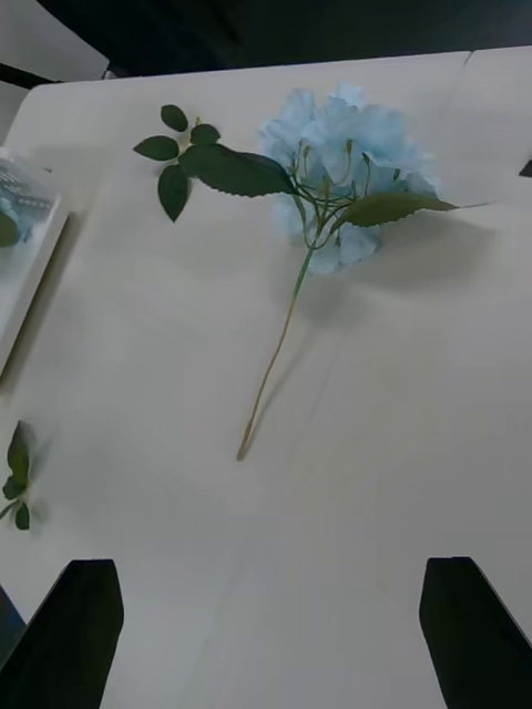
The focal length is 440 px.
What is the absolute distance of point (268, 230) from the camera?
0.449 m

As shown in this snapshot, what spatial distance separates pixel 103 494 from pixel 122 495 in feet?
0.103

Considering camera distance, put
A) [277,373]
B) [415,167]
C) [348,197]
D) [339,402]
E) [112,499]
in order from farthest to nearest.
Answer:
[112,499] > [277,373] > [339,402] > [348,197] > [415,167]

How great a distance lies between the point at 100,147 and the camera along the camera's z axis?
673mm

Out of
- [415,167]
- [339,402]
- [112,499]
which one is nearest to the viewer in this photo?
[415,167]

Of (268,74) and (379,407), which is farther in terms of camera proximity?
(268,74)

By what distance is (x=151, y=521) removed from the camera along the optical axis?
0.441m

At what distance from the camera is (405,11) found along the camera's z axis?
1.321 meters

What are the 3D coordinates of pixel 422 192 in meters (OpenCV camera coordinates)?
(0.119, -0.120, 0.318)

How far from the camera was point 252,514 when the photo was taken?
1.252 feet

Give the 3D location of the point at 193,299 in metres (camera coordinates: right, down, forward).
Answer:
(-0.074, -0.062, 0.483)

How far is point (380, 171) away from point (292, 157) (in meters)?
0.071

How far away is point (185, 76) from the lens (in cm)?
59.6

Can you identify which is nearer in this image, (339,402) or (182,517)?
(339,402)

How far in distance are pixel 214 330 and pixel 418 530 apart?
26.5 cm

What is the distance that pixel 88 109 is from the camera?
72.6 cm

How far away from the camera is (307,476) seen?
36.3cm

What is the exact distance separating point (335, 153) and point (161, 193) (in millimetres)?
304

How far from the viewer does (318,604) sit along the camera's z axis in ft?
1.093

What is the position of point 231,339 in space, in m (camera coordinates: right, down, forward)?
(-0.030, -0.017, 0.441)

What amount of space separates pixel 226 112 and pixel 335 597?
53.3 cm

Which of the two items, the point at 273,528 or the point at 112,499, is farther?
the point at 112,499

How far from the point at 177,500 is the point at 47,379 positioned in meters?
0.295
